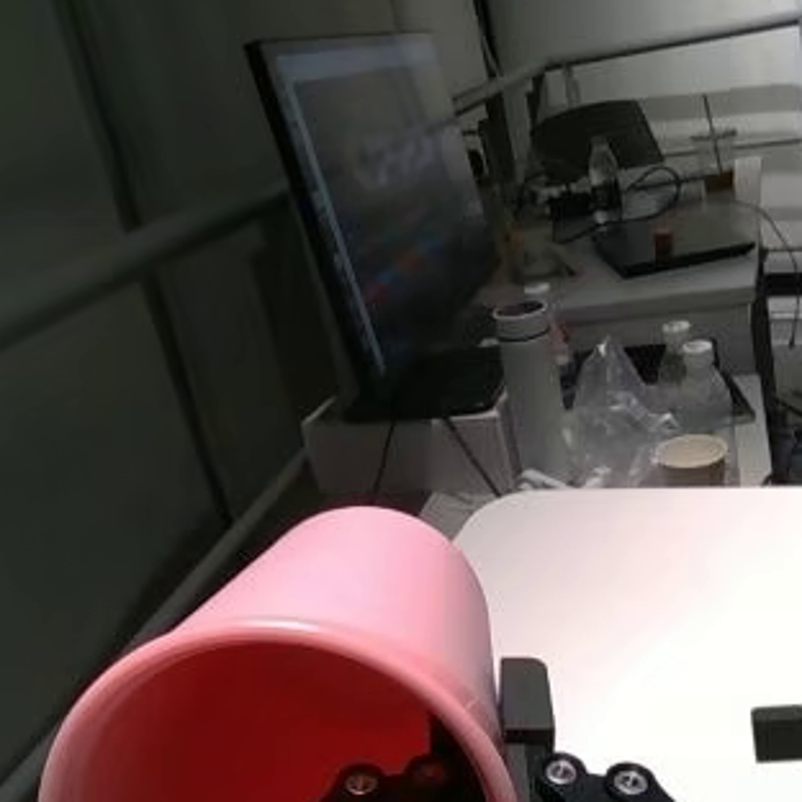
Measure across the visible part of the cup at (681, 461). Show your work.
True span ≈ 7.2 cm
Edge pixels: (654, 461), (726, 461)
Span in pixels = 726 - 654 = 72 px
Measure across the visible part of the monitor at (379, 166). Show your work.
True span ≈ 34.9 cm
Edge pixels: (337, 40), (436, 337)
Span in pixels = sqrt((436 - 337)^2 + (337 - 40)^2) = 313 px
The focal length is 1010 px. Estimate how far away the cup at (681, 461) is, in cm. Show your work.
Distance from the camera = focal length * true span / span in pixels = 1010 * 7.2 / 72 = 101.0 cm
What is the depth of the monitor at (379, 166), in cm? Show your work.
Distance from the camera = focal length * true span / span in pixels = 1010 * 34.9 / 313 = 112.6 cm
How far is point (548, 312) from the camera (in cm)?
111.3
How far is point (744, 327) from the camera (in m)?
1.399
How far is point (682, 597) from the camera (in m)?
0.639
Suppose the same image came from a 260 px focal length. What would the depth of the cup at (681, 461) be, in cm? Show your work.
Distance from the camera = focal length * true span / span in pixels = 260 * 7.2 / 72 = 26.0 cm
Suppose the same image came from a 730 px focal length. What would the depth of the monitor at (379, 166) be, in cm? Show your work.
Distance from the camera = focal length * true span / span in pixels = 730 * 34.9 / 313 = 81.4 cm
